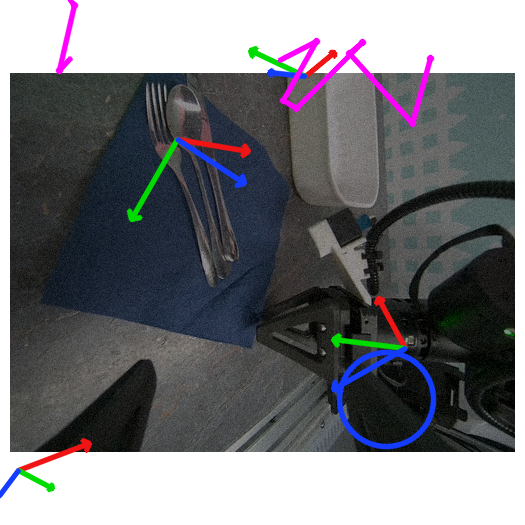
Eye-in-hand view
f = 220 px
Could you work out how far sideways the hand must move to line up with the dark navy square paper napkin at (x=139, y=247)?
3.3 in to the left
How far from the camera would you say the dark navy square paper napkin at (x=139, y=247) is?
6.8 in
